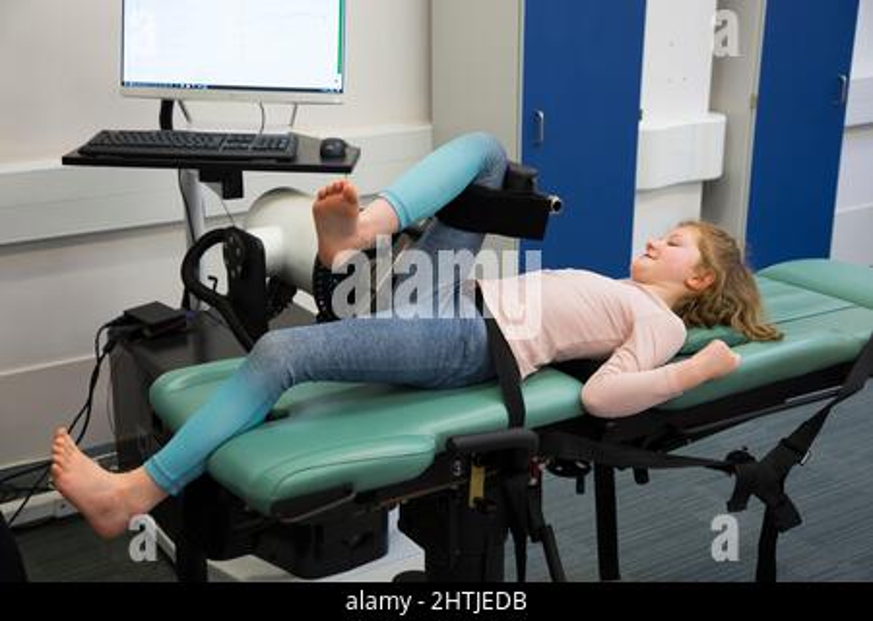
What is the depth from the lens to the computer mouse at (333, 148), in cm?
216.0
